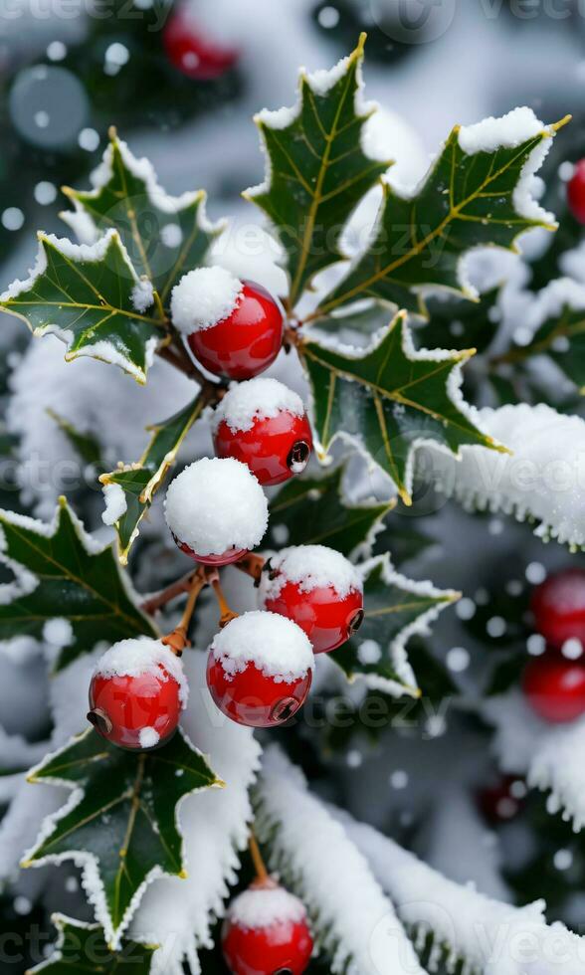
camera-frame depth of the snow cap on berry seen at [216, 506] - 0.11 meters
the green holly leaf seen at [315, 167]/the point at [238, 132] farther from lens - the point at [238, 132]
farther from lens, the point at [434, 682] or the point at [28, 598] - the point at [434, 682]
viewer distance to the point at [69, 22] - 0.15 meters
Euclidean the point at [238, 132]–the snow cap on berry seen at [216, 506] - 0.06 meters
